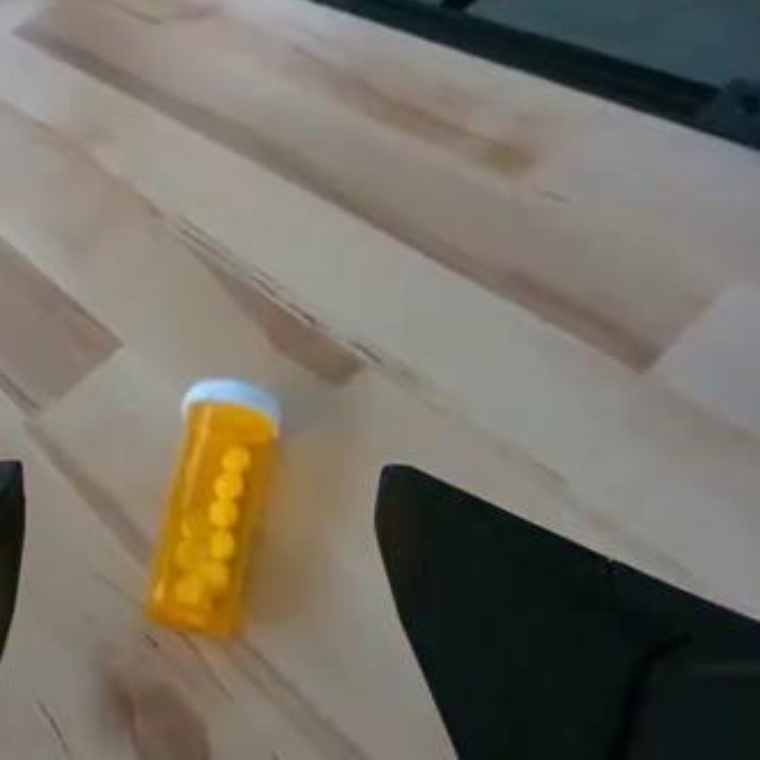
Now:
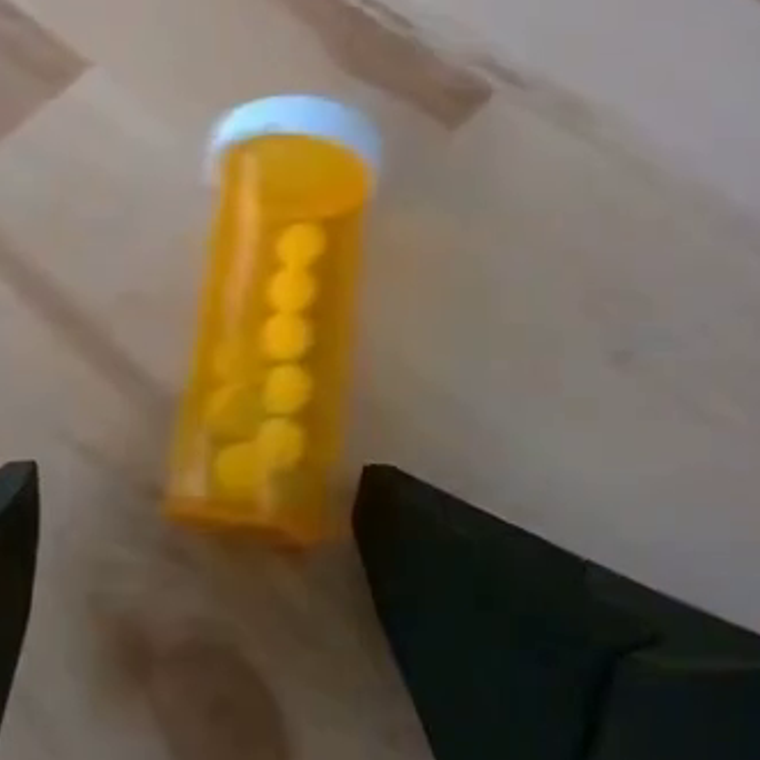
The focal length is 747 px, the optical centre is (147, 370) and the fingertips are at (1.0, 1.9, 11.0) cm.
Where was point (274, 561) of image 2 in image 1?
[207, 650]
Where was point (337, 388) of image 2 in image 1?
[248, 546]
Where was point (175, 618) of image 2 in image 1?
[146, 681]
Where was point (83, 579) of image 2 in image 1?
[94, 656]
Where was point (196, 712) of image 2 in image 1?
[156, 738]
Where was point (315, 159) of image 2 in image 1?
[240, 413]
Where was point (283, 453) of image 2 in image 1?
[215, 582]
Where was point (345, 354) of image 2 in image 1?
[255, 527]
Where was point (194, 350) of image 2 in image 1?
[167, 518]
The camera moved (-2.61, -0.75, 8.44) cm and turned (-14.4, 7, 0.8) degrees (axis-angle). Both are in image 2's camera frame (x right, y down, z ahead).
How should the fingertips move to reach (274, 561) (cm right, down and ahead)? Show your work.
Match in image 1: (207, 650)
Lens distortion: small
Without the rotation = (207, 650) rotated by (14.4, -7, -0.8) degrees = (117, 450)
Parallax in x = 117 − 274 = -157 px
Pixels from centre = 117 − 147 = -30 px
Depth = (focal length × move right − pixels from centre × move ahead) ÷ parallax = (747 × (-2.61) − (-30) × 8.44) ÷ (-157) = (-1949.67 − (-253.2)) ÷ (-157) = -1696.47 ÷ (-157) = 10.8 cm
Right of the camera = (x − centre x) × depth ÷ focal length = (274 − 147) × 10.8 ÷ 747 = 1.8 cm
Down from the camera = (y − centre y) × depth ÷ focal length = (561 − 370) × 10.8 ÷ 747 = 2.8 cm
From the fingertips = (right, down, depth) − fingertips = (1.8, 2.8, 10.8) − (1.0, 1.9, 11.0) = (0.8, 0.9, -0.2) cm
If I closed now, would that point be between the fingertips? yes
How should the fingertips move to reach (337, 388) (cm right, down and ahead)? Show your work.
Match in image 1: (248, 546)
Lens distortion: small
Without the rotation = (248, 546) rotated by (14.4, -7, -0.8) degrees = (155, 353)
Parallax in x = 155 − 337 = -182 px
Pixels from centre = 155 − 147 = 8 px
Depth = (focal length × move right − pixels from centre × move ahead) ÷ parallax = (747 × (-2.61) − 8 × 8.44) ÷ (-182) = (-1949.67 − 67.52) ÷ (-182) = -2017.19 ÷ (-182) = 11.1 cm
Right of the camera = (x − centre x) × depth ÷ focal length = (337 − 147) × 11.1 ÷ 747 = 2.8 cm
Down from the camera = (y − centre y) × depth ÷ focal length = (388 − 370) × 11.1 ÷ 747 = 0.3 cm
From the fingertips = (right, down, depth) − fingertips = (2.8, 0.3, 11.1) − (1.0, 1.9, 11.0) = (1.8, -1.6, 0.1) cm
If I closed now, would that point be between the fingertips? maybe
